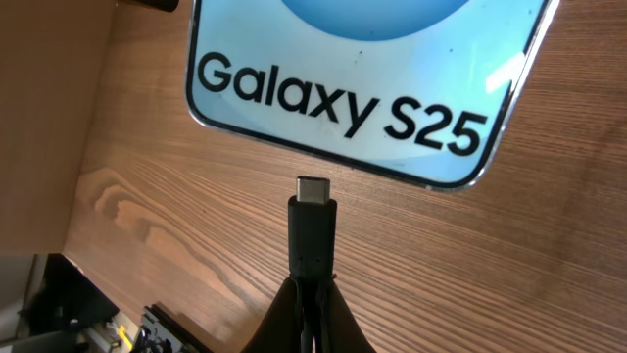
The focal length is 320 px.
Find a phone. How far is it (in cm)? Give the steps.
Location: (373, 83)
Opposite edges: (186, 95), (517, 95)
Span in pixels = 517 - 186 = 331 px
Physical span ≈ 7.0 cm
Distance from the camera = focal length · physical span / span in pixels = 320 · 7.0 / 331 = 6.8 cm
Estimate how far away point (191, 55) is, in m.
0.07
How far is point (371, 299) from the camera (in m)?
0.33
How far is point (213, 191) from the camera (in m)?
0.48
